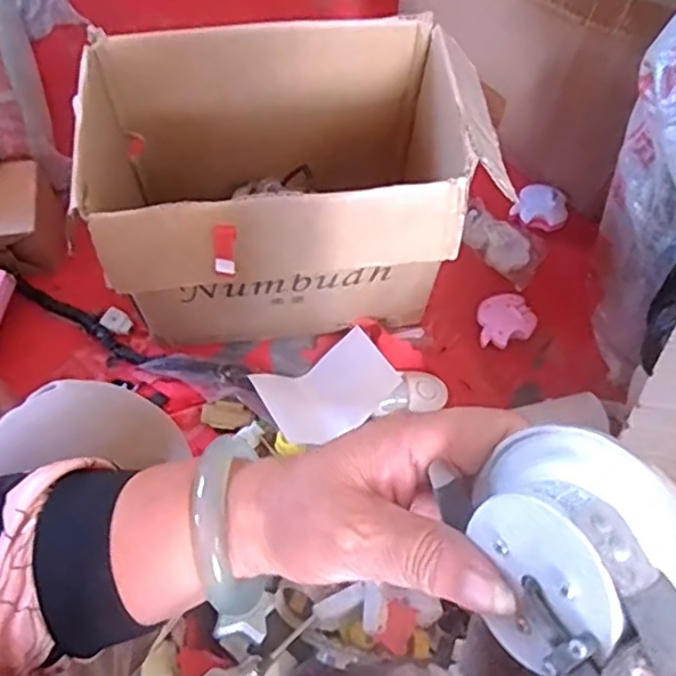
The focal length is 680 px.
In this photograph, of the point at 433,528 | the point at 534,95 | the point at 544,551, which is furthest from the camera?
the point at 534,95

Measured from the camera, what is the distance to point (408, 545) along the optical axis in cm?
21.7

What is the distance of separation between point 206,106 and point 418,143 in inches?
10.49

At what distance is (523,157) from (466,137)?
37.1 cm

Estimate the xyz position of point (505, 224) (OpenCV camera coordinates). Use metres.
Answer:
(0.240, -0.163, 0.981)

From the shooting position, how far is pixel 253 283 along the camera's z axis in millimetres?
740

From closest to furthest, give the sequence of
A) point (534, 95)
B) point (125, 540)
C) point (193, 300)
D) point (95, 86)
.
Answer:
point (125, 540) < point (95, 86) < point (193, 300) < point (534, 95)

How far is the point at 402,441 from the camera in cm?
23.6

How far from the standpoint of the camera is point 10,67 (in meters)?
0.83

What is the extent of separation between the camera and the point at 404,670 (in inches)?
26.63

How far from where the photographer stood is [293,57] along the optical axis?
741mm

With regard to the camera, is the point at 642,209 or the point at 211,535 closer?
the point at 211,535

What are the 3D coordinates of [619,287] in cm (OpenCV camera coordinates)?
(33.3, -5.9, 80.6)

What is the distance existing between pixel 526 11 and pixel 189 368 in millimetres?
574

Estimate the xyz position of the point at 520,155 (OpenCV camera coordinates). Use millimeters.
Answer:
(260, -259, 979)

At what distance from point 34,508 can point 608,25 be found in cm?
73.9

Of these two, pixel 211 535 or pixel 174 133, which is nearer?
pixel 211 535

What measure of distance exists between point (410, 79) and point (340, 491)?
652mm

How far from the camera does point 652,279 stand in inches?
29.21

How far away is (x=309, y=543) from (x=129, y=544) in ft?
0.29

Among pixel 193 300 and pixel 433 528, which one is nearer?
pixel 433 528

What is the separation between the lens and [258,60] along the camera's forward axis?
28.96 inches

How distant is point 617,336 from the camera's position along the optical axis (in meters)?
0.85
